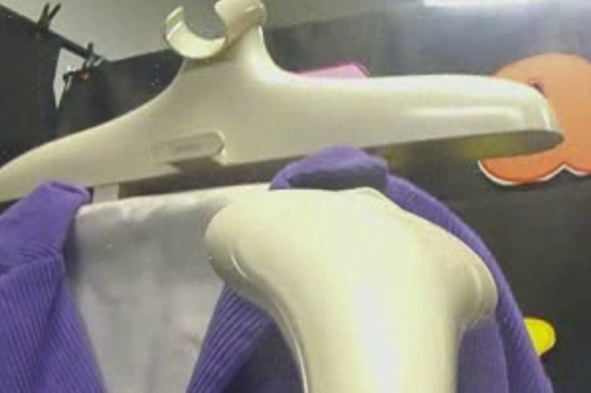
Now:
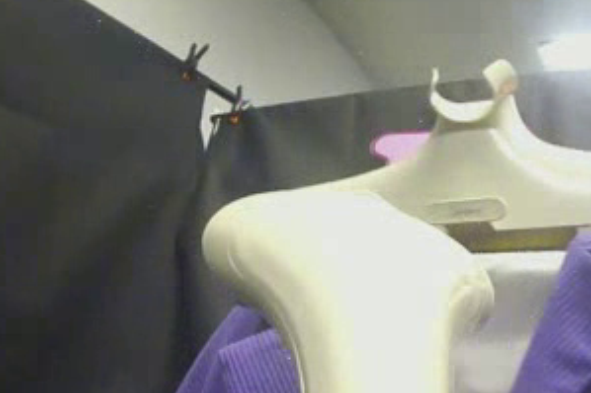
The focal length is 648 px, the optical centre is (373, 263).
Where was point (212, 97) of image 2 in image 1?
[66, 55]
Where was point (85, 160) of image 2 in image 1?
out of view
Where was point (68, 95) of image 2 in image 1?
out of view
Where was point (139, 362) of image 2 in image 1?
out of view
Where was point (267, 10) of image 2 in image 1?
out of view
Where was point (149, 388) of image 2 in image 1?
hidden
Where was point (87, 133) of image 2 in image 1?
out of view
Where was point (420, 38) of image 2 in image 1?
out of view
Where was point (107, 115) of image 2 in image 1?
out of view
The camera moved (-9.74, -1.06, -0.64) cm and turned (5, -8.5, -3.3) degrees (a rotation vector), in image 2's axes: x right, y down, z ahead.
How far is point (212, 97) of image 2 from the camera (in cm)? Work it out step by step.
Match in image 1: (66, 55)
Lens distortion: too large to triangulate
Depth ≈ 140.1 cm
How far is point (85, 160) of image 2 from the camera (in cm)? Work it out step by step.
Match in image 1: out of view, so can't triangulate
Depth ≈ 96.7 cm
